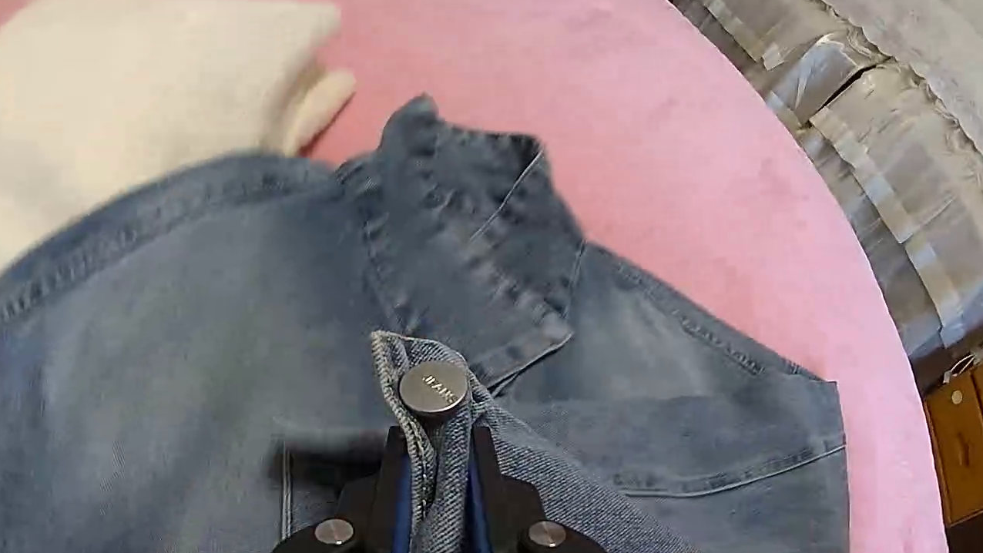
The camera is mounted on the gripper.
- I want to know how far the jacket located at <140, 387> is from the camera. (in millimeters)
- It's roughly 163mm from the lens.
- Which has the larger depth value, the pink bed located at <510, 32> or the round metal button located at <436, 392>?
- Farther: the pink bed
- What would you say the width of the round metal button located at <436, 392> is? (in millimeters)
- Somewhere near 18mm.
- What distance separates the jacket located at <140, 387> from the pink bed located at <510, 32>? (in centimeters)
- approx 51.4cm
